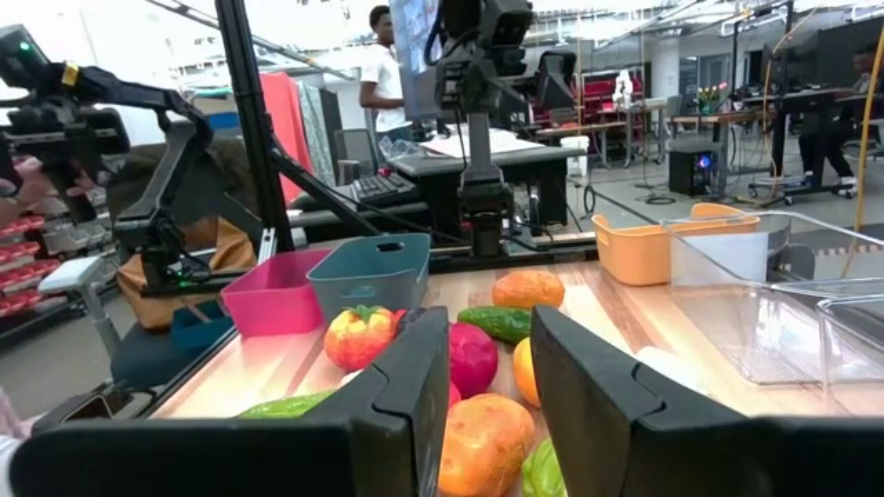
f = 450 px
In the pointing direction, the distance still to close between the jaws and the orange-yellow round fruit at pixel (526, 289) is 39.6 centimeters.
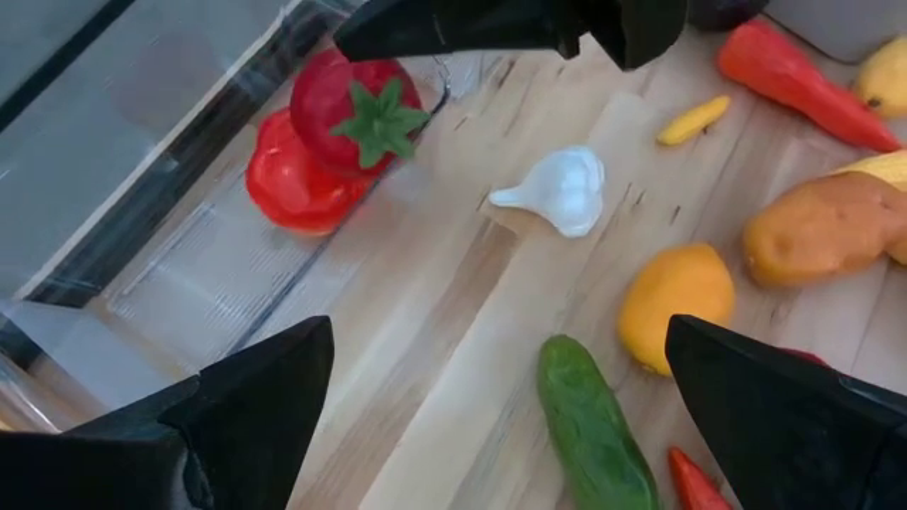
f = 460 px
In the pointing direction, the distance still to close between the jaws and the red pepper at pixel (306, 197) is 16.4 centimeters.
